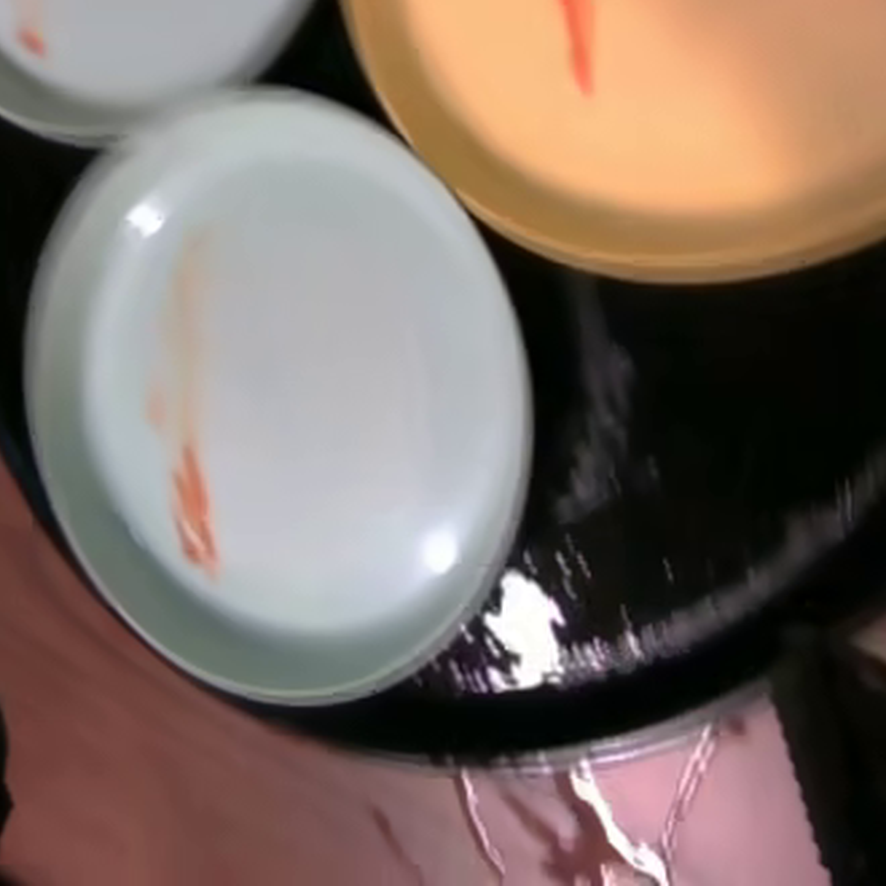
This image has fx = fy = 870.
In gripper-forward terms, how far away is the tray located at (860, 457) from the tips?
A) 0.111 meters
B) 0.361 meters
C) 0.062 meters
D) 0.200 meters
A)
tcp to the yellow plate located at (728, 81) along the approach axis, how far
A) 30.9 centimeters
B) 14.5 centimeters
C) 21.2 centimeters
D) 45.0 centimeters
B)
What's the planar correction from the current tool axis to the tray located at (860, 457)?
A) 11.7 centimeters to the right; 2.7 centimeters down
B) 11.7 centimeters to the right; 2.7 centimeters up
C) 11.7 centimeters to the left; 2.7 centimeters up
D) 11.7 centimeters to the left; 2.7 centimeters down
A)
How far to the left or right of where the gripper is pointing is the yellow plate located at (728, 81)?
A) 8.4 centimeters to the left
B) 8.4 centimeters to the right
B)
